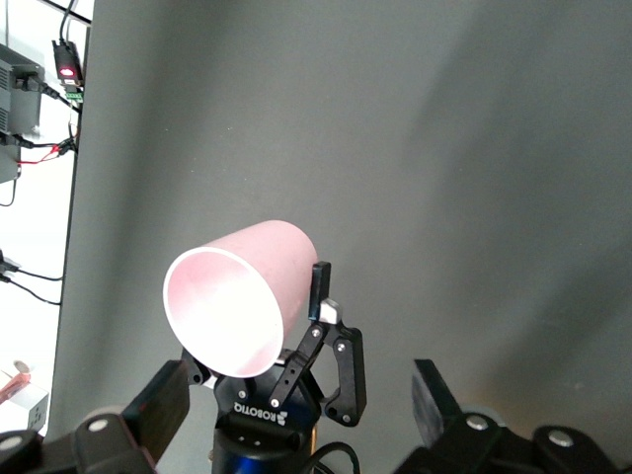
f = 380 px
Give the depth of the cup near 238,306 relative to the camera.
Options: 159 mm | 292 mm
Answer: 292 mm
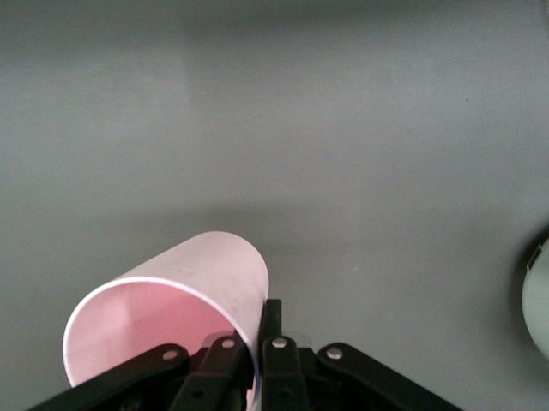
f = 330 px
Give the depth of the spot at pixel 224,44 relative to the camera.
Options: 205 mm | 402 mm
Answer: 402 mm
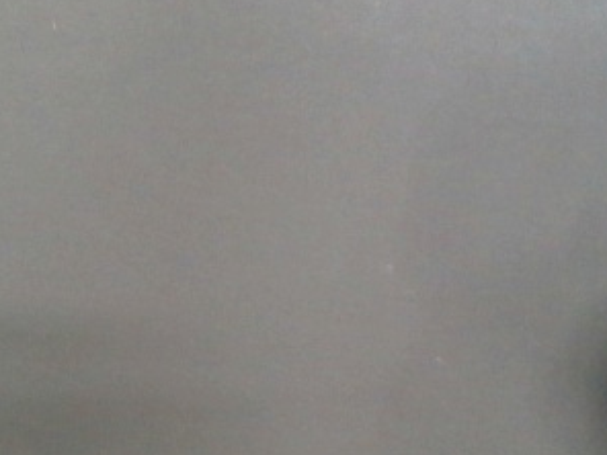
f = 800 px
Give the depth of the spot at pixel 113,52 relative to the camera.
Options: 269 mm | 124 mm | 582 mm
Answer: 582 mm
